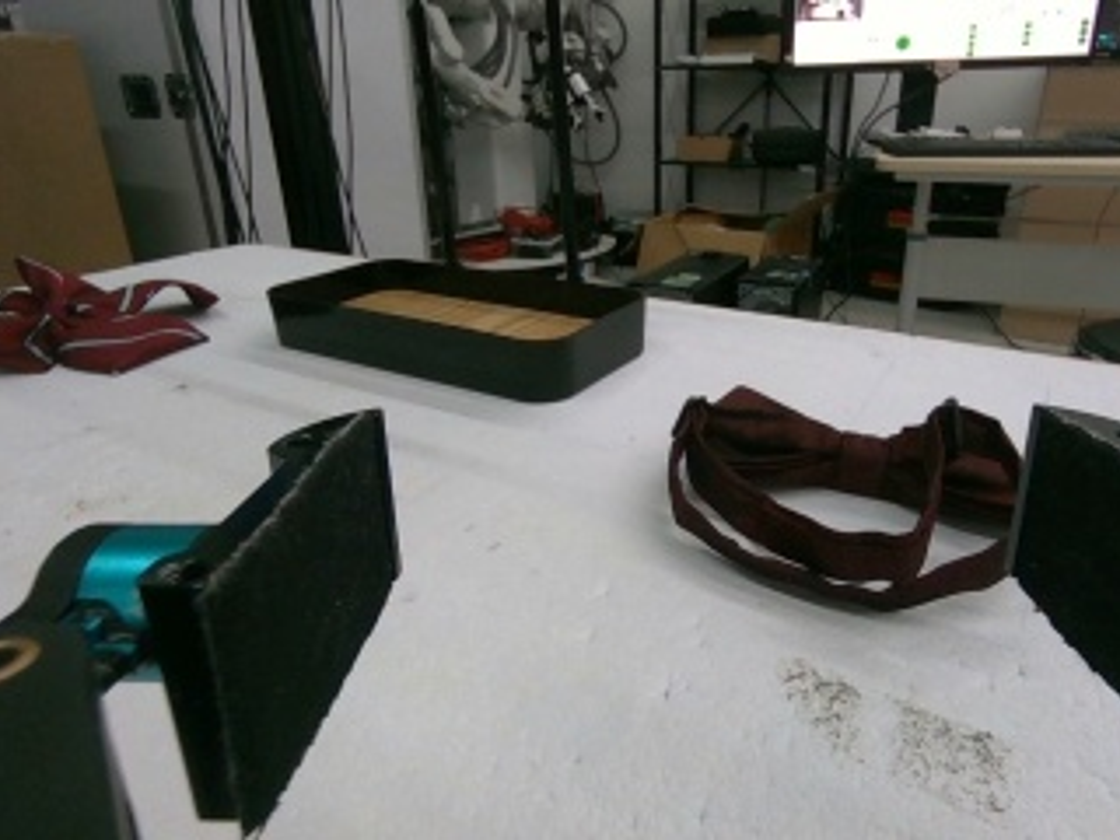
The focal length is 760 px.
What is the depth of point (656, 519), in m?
0.25
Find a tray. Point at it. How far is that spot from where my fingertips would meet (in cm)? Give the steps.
Where the fingertips would meet: at (683, 463), depth ≈ 11.2 cm
Tray: at (379, 323), depth ≈ 37.6 cm
Forward = object depth − fingertip depth = 37.6 − 11.2 = 26.4 cm
Right of the fingertips ≈ -12.9 cm
Down from the fingertips ≈ -5.3 cm
Total distance = √(forward² + right² + down²) = √(26.4² + (-12.9)² + (-5.3)²) = 29.9 cm
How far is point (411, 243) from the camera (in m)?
2.46
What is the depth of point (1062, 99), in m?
2.11
